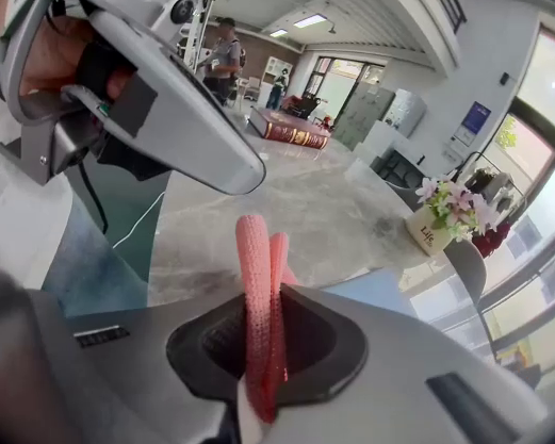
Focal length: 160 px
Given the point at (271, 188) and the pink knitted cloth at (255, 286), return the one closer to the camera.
The pink knitted cloth at (255, 286)
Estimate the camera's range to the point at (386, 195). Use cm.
45.4 cm
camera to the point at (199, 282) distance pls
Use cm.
13.0 cm
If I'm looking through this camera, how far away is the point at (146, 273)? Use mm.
115 mm
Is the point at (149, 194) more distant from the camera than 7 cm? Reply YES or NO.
YES
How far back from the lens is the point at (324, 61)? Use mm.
3589 mm
